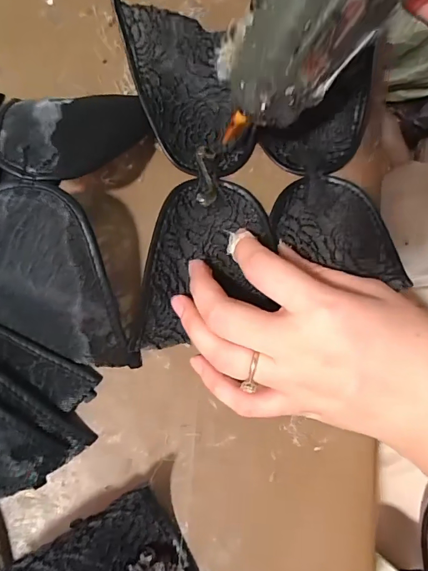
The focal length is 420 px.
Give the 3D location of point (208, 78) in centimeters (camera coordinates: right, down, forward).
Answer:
(-0.4, -13.3, 26.8)

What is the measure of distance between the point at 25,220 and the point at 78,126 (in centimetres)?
6.7

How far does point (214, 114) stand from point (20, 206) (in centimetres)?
13.7

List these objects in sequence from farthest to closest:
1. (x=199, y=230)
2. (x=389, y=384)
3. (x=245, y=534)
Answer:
(x=199, y=230) > (x=245, y=534) > (x=389, y=384)

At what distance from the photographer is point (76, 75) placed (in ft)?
0.944

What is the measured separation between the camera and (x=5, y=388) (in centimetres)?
21.9

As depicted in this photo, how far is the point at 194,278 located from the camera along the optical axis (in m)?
0.234

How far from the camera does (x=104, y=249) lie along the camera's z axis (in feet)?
0.866

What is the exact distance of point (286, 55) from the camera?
7.82 inches

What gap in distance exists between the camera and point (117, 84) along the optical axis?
0.943ft

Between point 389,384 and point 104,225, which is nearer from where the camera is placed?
point 389,384

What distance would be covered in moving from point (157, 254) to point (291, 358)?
0.103 metres

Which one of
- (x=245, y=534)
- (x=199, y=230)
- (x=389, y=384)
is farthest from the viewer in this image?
(x=199, y=230)

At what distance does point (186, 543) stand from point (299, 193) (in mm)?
212

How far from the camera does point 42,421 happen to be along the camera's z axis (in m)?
0.224

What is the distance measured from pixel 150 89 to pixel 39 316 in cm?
15.6

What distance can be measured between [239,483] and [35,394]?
12.0 centimetres

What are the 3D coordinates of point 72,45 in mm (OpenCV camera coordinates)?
(-100, -170, 294)

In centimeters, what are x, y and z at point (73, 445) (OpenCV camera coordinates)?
(-7.6, 8.7, 23.1)

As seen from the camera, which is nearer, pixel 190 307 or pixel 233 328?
pixel 233 328

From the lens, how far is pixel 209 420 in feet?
0.790

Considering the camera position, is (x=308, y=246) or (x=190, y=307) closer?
(x=190, y=307)

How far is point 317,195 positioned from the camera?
27.0cm
